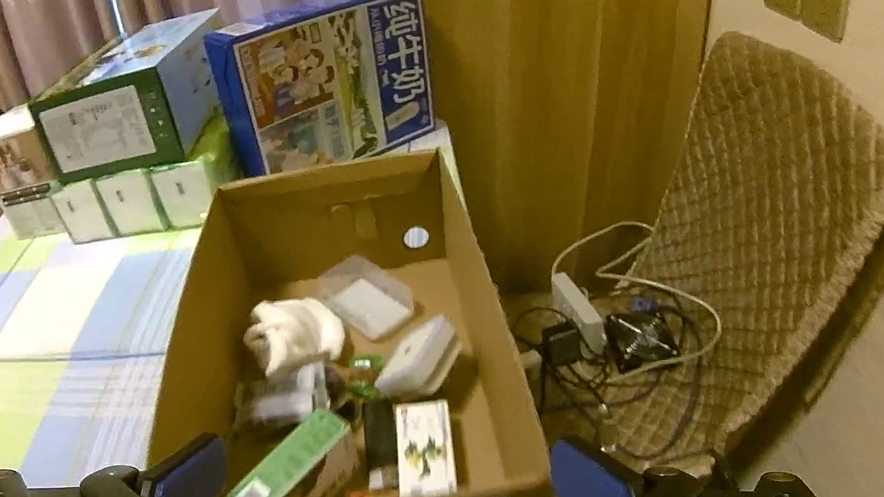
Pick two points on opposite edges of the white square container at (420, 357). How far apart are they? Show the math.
True size ≈ 7.3 cm
Edges: (398, 399), (447, 319)
Size in pixels = √((447 - 398)² + (399 - 319)²) = 94 px
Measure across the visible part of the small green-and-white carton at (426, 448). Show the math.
True size ≈ 4.1 cm
Edges: (397, 452), (453, 446)
Size in pixels = √((453 - 397)² + (452 - 446)²) = 56 px
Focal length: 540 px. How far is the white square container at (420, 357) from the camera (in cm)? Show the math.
Depth = focal length × true size / size in pixels = 540 × 7.3 / 94 = 41.9 cm
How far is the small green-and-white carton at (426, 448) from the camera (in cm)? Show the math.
Depth = focal length × true size / size in pixels = 540 × 4.1 / 56 = 39.5 cm
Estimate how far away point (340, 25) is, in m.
0.60
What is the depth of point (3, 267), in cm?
68.4
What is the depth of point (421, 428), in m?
0.39
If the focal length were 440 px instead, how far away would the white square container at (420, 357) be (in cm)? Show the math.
Depth = focal length × true size / size in pixels = 440 × 7.3 / 94 = 34.2 cm
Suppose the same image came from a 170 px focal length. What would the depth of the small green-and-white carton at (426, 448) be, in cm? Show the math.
Depth = focal length × true size / size in pixels = 170 × 4.1 / 56 = 12.4 cm
